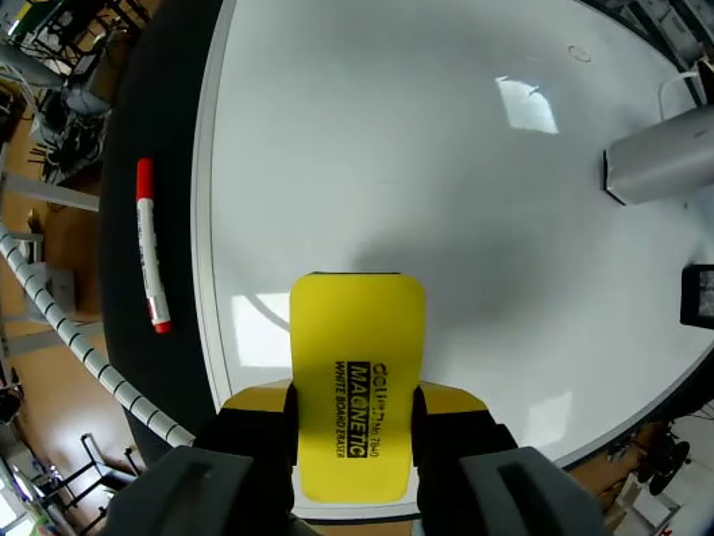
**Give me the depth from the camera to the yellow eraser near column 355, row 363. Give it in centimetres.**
Around 9.5 centimetres.

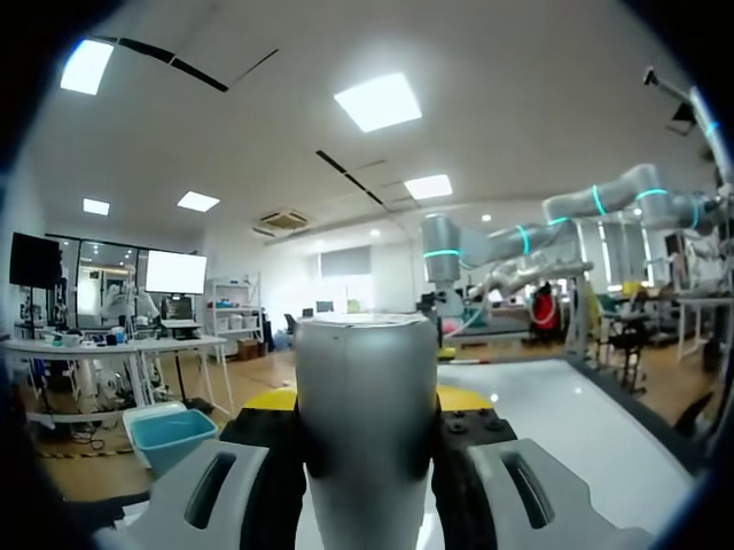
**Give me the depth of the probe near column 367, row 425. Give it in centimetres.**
Around 6.7 centimetres.

